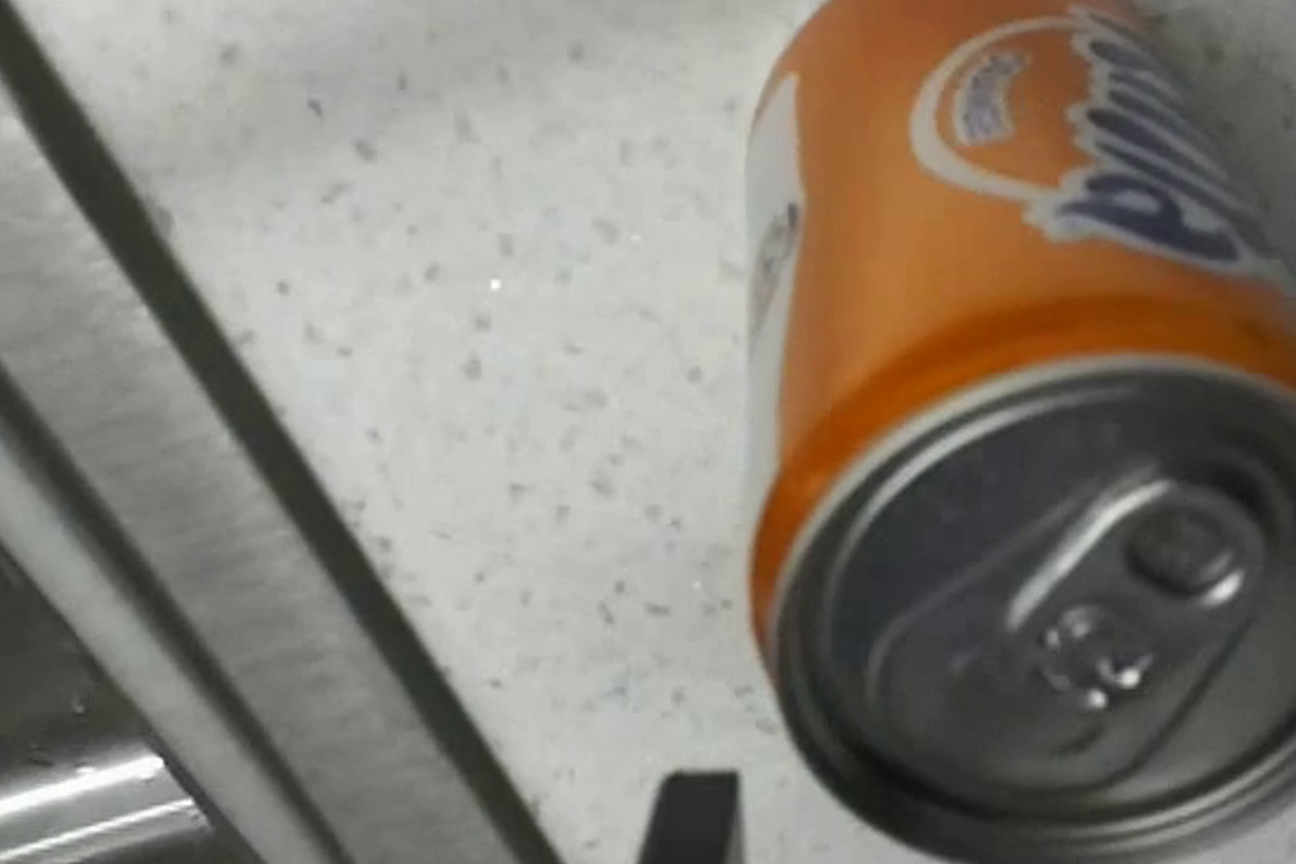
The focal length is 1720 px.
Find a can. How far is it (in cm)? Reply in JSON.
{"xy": [987, 256], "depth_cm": 13.9}
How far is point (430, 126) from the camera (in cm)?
21.7
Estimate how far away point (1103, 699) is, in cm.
14.7
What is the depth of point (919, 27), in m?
0.184
